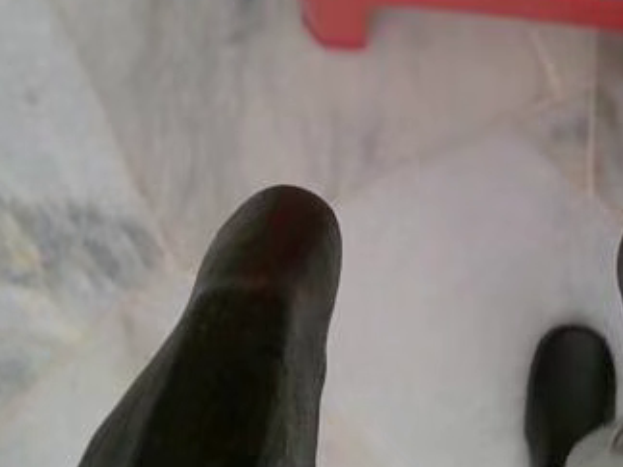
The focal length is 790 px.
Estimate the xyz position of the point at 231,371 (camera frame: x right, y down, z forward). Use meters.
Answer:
(-0.007, 0.012, 0.068)

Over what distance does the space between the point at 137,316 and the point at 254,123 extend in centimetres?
19.4

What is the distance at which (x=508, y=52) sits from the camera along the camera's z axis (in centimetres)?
63.7

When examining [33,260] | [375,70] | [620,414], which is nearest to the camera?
[620,414]

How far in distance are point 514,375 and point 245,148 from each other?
29.8 cm

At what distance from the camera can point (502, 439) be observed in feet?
2.057

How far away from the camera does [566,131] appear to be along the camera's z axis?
2.046 ft

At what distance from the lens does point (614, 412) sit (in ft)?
1.979

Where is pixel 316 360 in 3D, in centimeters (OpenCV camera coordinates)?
(0.1, 1.5, 9.4)

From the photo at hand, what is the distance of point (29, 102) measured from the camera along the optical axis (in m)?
0.732

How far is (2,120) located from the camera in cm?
73.6

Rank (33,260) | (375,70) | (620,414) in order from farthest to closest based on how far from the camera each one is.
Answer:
1. (33,260)
2. (375,70)
3. (620,414)

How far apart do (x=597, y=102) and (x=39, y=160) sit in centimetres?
48.8

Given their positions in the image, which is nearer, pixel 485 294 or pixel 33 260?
pixel 485 294

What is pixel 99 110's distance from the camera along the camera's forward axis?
716mm

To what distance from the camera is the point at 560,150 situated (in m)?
0.624

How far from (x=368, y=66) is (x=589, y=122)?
0.193 metres

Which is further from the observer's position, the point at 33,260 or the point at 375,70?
the point at 33,260

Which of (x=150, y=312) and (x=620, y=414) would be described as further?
(x=150, y=312)

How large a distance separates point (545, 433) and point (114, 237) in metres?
0.399

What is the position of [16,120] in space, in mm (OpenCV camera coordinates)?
(-261, -102, 733)

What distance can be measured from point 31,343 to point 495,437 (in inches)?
16.04

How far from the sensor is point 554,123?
626 mm
